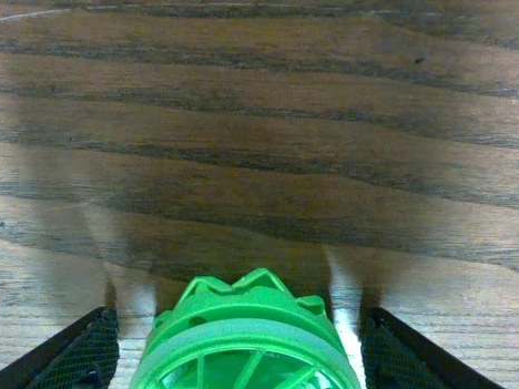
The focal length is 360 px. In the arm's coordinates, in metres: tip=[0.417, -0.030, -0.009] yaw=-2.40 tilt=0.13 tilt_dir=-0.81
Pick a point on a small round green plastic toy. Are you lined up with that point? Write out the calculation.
Small round green plastic toy: at (245, 344)
Where the gripper would land: (231, 327)
Offset right in the picture ≈ 0.003 m
Offset up in the picture ≈ 0.014 m (measured in the arm's xy plane; from this camera angle, the point appears below the landing spot)
Picture right, in the arm's axes = (cos(yaw), sin(yaw)) = (cos(-2.40), sin(-2.40)) = (-0.737, -0.675)
Picture up, in the arm's axes = (-sin(yaw), cos(yaw)) = (0.675, -0.737)
Move = offset right × picture right + offset up × picture up = 0.003 × (-0.737, -0.675) + 0.014 × (0.675, -0.737) = (0.007, -0.012) m
Goal = tip + move = (0.417, -0.030) + (0.007, -0.012) = (0.424, -0.042) m
Distance to move = √(0.007² + (-0.012)²) = 0.014 m
Lined up (within 0.02 m)? 0.014 < 0.02, so yes
